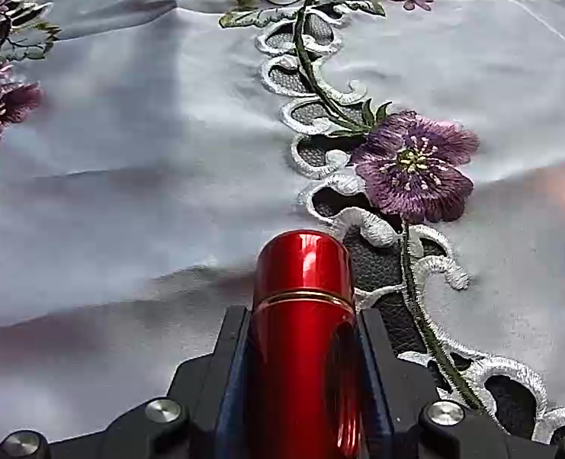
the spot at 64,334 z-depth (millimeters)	119
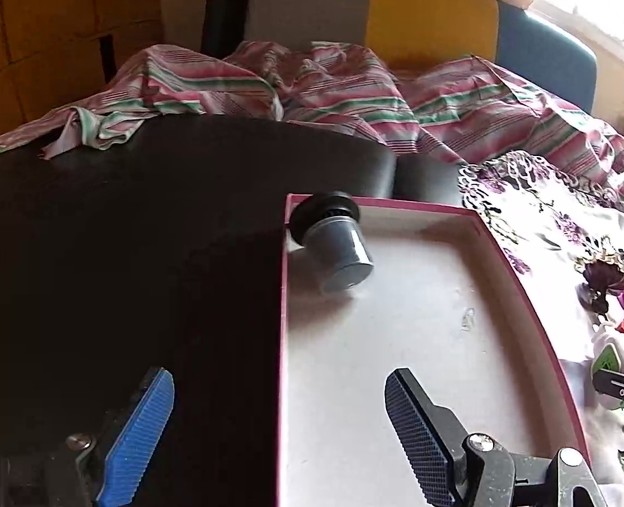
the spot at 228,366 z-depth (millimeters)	204
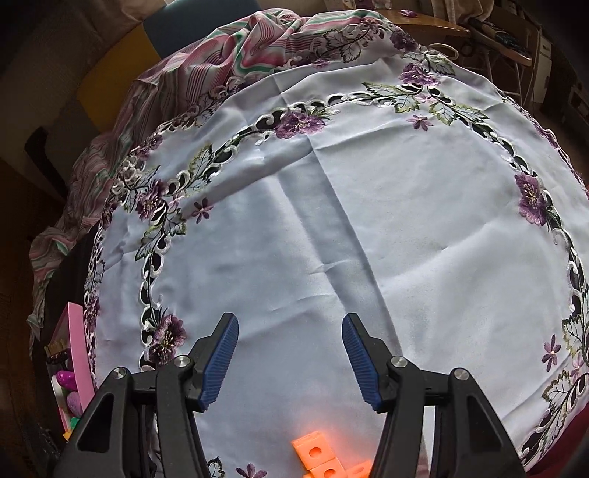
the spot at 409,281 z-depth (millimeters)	140
